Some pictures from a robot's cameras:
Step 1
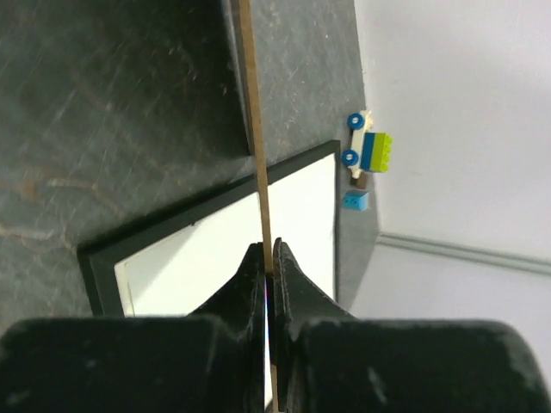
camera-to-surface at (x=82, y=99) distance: 24.1 cm
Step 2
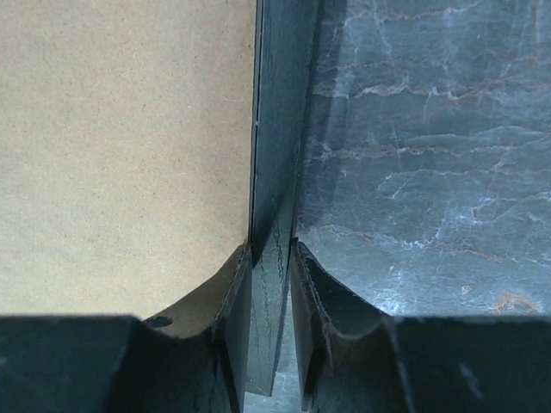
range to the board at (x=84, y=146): 13.7 cm
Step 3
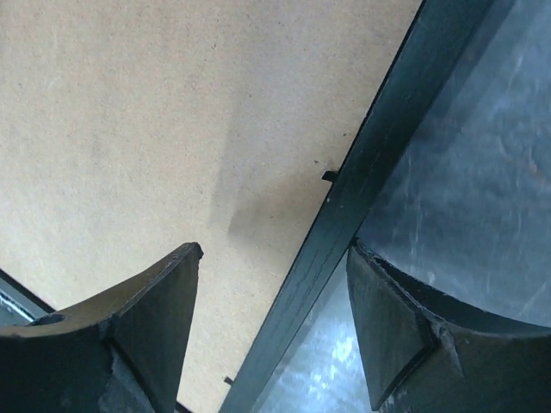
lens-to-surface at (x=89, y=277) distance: 24.2 cm
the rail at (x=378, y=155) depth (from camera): 13.1 cm
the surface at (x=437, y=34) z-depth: 10.9 cm
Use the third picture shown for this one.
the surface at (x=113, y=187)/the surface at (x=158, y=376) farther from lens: the surface at (x=113, y=187)
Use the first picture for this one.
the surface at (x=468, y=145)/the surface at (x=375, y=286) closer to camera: the surface at (x=468, y=145)
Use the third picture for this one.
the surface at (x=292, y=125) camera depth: 14.0 cm
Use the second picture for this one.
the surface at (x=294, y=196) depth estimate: 14.4 cm
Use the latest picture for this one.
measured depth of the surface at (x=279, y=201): 15.6 cm
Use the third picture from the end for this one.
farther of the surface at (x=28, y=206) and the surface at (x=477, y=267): the surface at (x=477, y=267)
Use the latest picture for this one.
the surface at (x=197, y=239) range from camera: 18.5 cm
